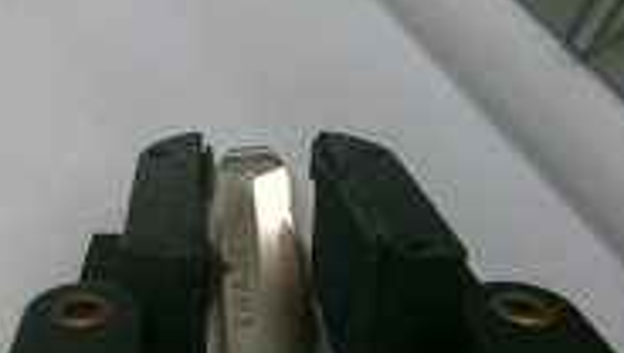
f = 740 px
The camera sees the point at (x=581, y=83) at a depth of 14 cm.
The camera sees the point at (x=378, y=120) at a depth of 13 cm.
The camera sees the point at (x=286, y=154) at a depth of 12 cm.
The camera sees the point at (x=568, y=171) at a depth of 13 cm.
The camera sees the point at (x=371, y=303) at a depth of 7 cm.
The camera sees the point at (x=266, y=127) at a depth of 13 cm.
